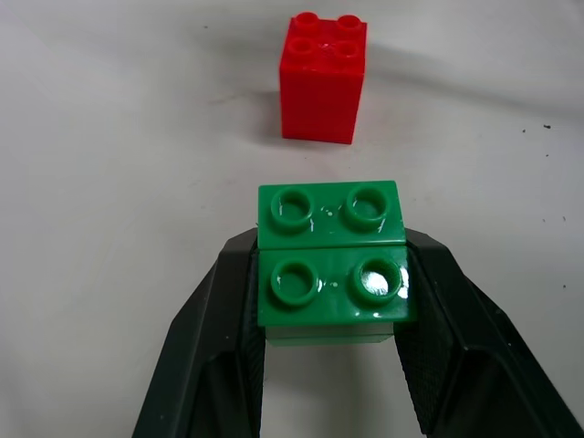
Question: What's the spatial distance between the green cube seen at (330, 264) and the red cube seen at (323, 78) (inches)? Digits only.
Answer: 2.8

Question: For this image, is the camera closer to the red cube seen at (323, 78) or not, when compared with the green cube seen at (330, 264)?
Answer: No

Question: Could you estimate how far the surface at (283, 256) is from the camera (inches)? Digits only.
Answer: 3.1

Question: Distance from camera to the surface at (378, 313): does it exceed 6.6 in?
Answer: No

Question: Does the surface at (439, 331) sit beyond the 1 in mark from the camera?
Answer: Yes

